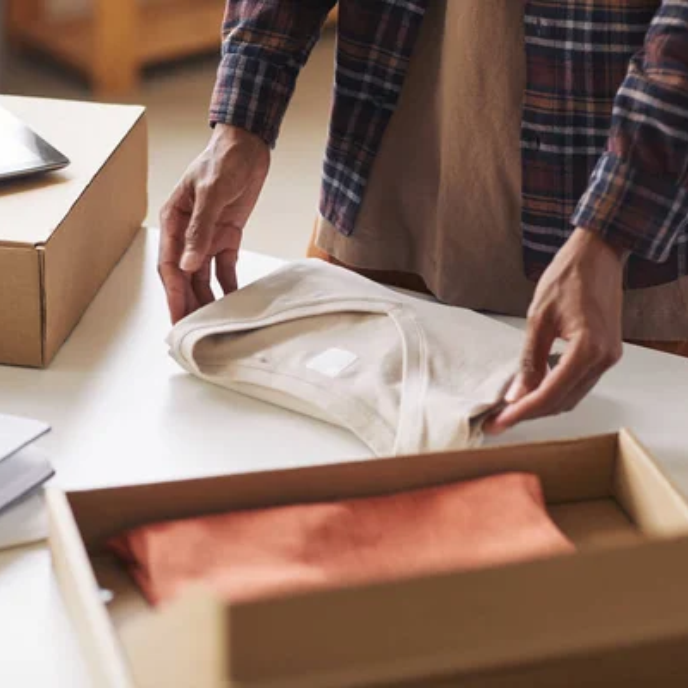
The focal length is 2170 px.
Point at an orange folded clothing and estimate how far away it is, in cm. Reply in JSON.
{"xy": [344, 542], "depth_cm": 158.9}
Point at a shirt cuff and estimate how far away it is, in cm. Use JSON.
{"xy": [635, 208], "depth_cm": 181.8}
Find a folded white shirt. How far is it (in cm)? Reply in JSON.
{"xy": [355, 356], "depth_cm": 184.7}
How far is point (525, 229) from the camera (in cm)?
204.4
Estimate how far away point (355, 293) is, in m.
1.918
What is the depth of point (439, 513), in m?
1.618
